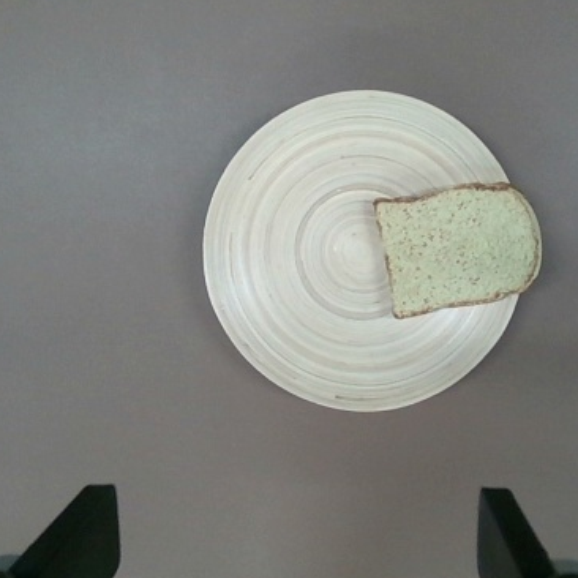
[request] Measure the width of the bread at (463,245) from the image. Report lengths in metres.
[reply] Looks like 0.143 m.
[request] How far is the plate at (291,245) away from the bread at (463,245)? Report lengths in metres.
[reply] They're about 0.167 m apart.
